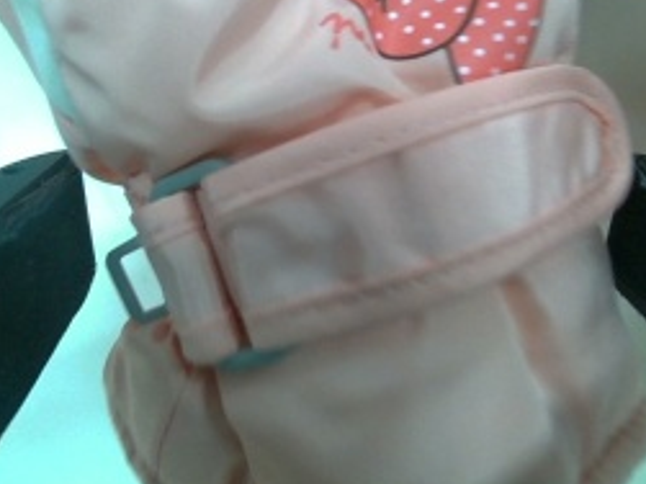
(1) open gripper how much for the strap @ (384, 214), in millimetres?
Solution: 22 millimetres.
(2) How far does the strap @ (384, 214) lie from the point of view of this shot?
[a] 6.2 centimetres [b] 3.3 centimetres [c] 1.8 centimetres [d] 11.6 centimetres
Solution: [a] 6.2 centimetres
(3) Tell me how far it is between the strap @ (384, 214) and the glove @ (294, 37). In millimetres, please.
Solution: 22 millimetres.
